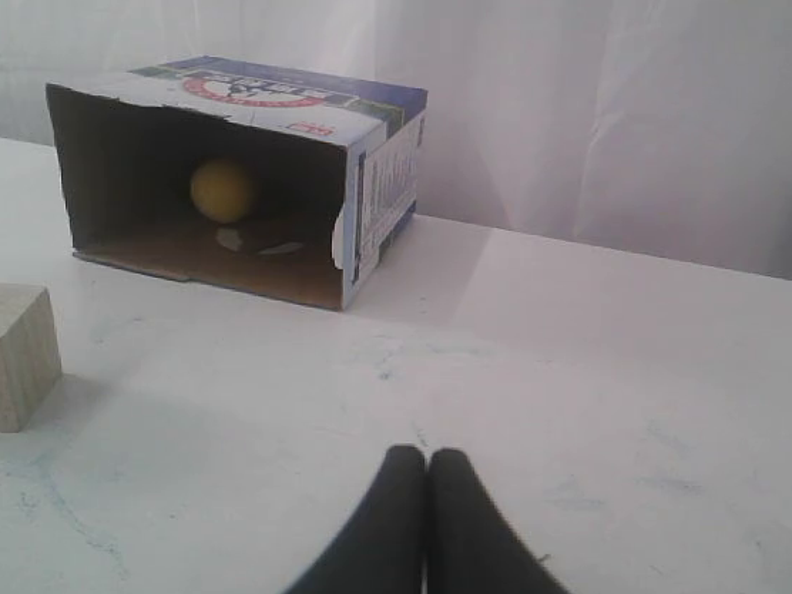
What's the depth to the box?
22.6 in.
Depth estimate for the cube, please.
14.9 in.
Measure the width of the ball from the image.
2.4 in.
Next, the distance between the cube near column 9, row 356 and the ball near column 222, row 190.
13.1 in.
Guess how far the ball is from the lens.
26.7 in.
